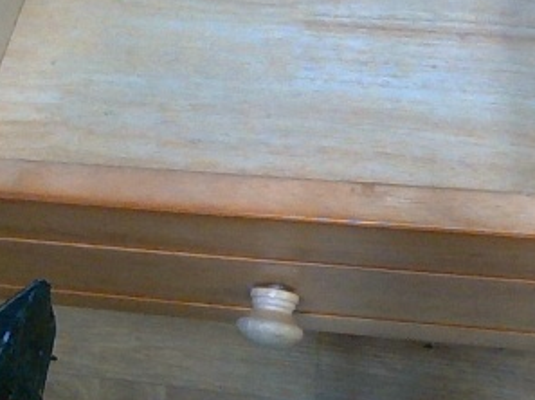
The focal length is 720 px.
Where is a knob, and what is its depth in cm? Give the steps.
Position in the image: (272, 316)
Endpoints: (270, 285), (270, 345)
Apparent span = 345 − 285 = 60 px
True span ≈ 2.1 cm
Distance from the camera = focal length × true span / apparent span = 720 × 2.1 / 60 = 25.2 cm
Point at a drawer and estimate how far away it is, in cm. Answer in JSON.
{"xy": [242, 211], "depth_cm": 21.0}
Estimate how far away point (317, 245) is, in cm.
22.4
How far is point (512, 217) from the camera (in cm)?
19.9
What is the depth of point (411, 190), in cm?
20.6
